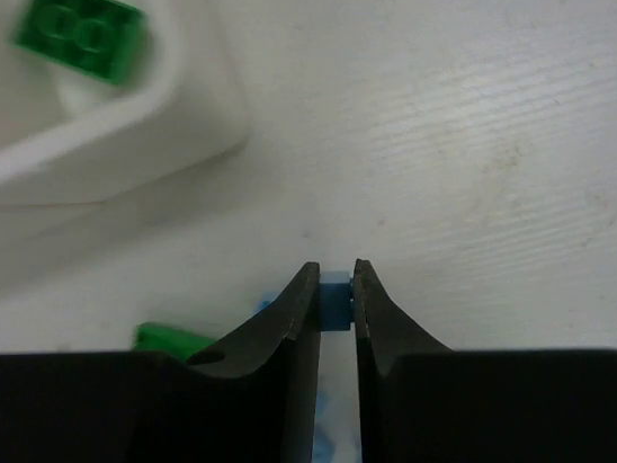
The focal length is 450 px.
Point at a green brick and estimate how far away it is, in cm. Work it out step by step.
Position in the image: (80, 29)
Endpoints: (27, 9), (136, 51)
Span in pixels = √((136 − 27)² + (51 − 9)²) = 117 px
Actual span ≈ 4.7 cm
Depth = focal length × actual span ÷ span in pixels = 450 × 4.7 ÷ 117 = 18.1 cm
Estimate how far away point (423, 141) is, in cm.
19.0
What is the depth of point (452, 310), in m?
0.190
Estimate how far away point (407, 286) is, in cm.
19.1
